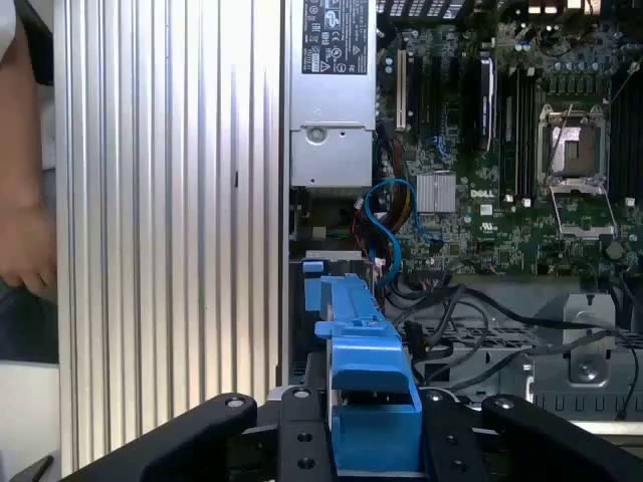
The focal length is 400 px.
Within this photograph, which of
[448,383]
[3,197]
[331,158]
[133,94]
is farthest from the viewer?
[3,197]

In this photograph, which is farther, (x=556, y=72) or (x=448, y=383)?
(x=556, y=72)

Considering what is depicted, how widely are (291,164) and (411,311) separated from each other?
8.80 inches

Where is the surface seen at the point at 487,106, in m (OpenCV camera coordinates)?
(0.156, -0.131, 0.372)

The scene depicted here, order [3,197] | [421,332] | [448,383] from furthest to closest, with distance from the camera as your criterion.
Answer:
[3,197] > [448,383] > [421,332]

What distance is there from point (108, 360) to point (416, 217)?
16.45 inches

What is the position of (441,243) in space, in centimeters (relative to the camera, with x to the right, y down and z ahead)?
(13.5, -0.3, 44.9)

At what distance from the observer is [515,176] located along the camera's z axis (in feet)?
1.384

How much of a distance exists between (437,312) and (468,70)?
274 millimetres

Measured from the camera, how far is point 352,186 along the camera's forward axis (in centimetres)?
30.8

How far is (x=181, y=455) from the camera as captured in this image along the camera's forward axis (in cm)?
8.7

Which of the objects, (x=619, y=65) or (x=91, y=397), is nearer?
(x=619, y=65)

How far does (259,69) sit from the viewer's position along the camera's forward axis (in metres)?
0.473

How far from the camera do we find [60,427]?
49.6cm

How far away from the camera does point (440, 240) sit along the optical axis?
0.448m

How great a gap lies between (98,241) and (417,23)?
45.3 cm

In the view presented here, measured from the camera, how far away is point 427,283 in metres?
0.449

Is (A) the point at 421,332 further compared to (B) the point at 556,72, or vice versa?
(B) the point at 556,72

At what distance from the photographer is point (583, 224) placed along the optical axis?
446 millimetres

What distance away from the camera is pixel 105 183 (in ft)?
1.574

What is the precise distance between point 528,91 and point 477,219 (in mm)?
150

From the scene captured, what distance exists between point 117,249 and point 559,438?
500mm

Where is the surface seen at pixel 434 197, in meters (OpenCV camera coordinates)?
(0.125, -0.054, 0.443)
